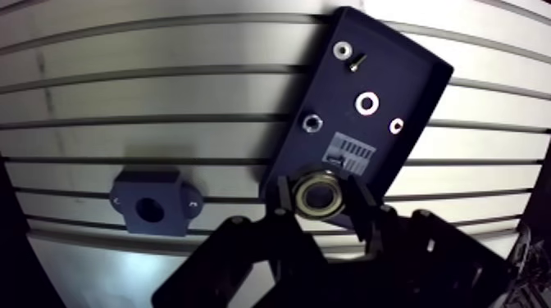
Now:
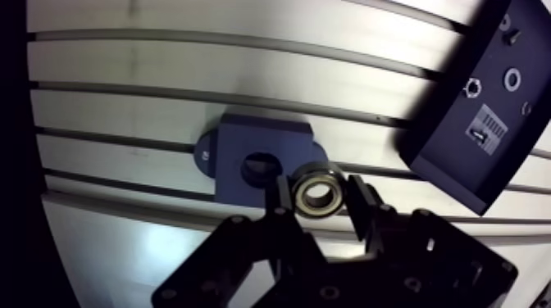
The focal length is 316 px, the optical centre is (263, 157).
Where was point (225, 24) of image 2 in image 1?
[107, 110]
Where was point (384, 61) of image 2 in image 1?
[230, 113]
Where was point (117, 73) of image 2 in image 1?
[53, 149]
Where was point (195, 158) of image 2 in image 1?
[111, 202]
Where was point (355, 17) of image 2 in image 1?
[193, 87]
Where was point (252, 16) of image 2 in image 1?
[122, 102]
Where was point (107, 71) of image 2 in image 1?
[47, 149]
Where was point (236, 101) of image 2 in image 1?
[129, 162]
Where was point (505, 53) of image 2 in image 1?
[350, 81]
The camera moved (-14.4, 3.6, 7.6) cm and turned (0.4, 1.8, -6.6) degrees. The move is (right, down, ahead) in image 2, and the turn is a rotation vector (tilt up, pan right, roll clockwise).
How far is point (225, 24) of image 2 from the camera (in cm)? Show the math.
Same point in image 1: (107, 110)
Lens distortion: too large to triangulate
Estimated depth ≈ 23.1 cm
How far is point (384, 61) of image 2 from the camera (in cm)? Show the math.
Same point in image 1: (230, 113)
Lens distortion: too large to triangulate
Estimated depth ≈ 24.7 cm
